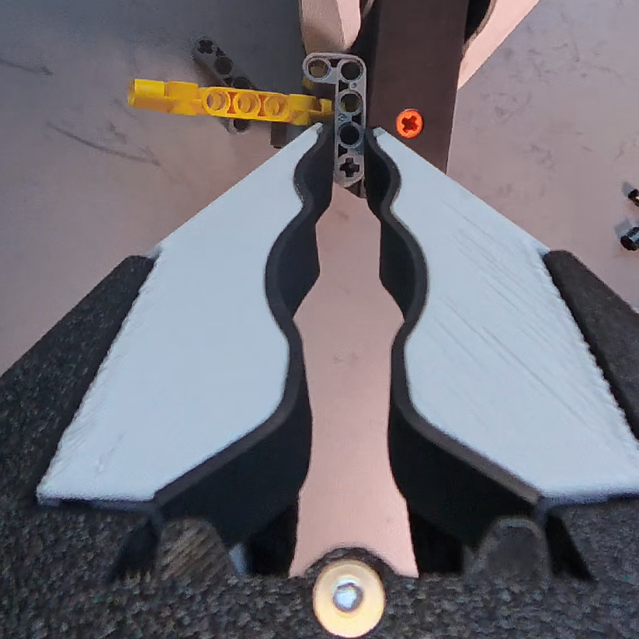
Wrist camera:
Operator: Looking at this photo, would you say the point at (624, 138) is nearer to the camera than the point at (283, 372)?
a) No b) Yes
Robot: a
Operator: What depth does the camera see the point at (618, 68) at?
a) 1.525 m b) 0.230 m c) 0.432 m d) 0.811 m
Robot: b
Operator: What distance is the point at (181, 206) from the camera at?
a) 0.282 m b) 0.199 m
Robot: b
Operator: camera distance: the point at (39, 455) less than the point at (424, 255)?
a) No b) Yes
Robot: b
